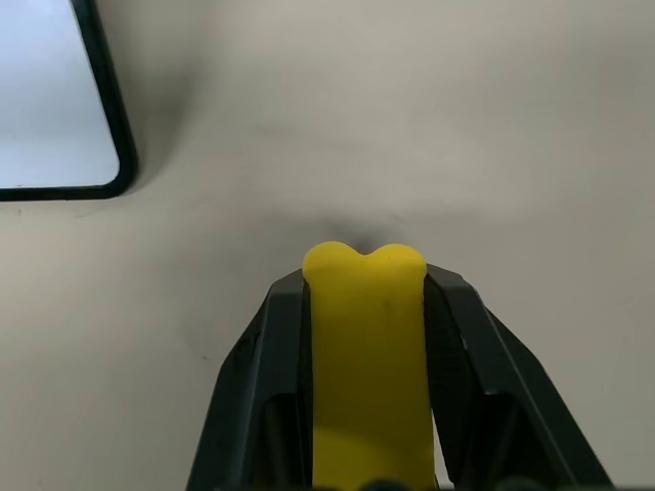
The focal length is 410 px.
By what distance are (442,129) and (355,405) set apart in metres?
0.079

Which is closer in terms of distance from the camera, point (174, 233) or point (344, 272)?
point (344, 272)

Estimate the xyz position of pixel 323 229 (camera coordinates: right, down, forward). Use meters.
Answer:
(0.001, -0.005, 0.121)

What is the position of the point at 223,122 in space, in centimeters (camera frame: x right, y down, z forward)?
(-2.8, -3.4, 11.3)

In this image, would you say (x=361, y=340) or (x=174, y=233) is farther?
(x=174, y=233)

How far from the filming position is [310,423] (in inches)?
2.74

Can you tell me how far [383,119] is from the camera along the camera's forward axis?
11.5 centimetres

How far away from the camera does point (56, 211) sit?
11.6 centimetres

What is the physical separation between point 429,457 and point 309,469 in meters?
0.026

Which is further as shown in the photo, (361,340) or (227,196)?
(227,196)

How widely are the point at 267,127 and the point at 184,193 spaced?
0.101 feet

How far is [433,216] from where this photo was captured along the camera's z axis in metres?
0.121

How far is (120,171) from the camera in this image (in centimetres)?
11.2

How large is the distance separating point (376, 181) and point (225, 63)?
0.052 meters

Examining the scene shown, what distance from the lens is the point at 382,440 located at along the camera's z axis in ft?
0.267

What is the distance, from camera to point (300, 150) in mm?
117

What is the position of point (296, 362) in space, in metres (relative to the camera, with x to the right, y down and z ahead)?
(-0.004, 0.019, 0.064)

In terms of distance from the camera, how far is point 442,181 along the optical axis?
119 millimetres

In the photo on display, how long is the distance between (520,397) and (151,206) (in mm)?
104

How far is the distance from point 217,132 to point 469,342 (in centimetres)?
8.6

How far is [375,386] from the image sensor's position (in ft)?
0.275
